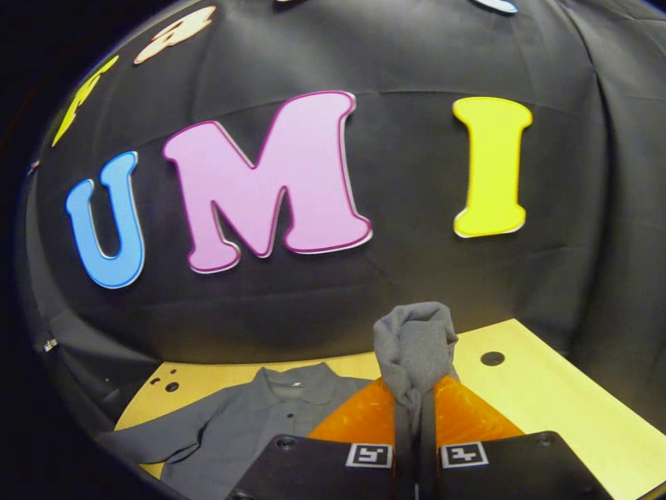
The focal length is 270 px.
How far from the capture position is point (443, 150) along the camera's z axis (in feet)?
1.19

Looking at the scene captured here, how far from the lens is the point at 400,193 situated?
388 mm

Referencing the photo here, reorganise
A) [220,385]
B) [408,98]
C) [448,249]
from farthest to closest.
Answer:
[220,385] > [448,249] > [408,98]

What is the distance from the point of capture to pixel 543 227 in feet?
1.31

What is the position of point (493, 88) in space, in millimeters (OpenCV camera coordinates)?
(244, -324, 317)

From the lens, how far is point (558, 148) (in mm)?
340

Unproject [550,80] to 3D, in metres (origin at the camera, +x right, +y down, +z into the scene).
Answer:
(0.384, -0.398, 0.288)

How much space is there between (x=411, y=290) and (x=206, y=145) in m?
0.45

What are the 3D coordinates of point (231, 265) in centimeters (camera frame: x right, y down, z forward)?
(-17.6, 2.8, 43.5)

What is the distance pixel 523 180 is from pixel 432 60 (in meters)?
0.29

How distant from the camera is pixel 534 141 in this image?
0.34 meters

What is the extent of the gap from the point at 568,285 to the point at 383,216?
0.50m

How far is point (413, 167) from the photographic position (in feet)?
1.23

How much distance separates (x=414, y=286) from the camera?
449 mm

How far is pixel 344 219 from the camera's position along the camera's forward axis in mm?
404

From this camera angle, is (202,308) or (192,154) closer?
(192,154)

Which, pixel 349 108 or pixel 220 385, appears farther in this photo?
pixel 220 385

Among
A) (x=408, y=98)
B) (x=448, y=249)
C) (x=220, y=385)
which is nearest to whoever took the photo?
(x=408, y=98)

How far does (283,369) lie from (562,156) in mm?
757

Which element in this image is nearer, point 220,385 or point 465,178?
point 465,178

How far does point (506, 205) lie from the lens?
0.39m

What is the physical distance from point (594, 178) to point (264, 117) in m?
0.67

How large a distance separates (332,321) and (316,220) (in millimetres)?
212
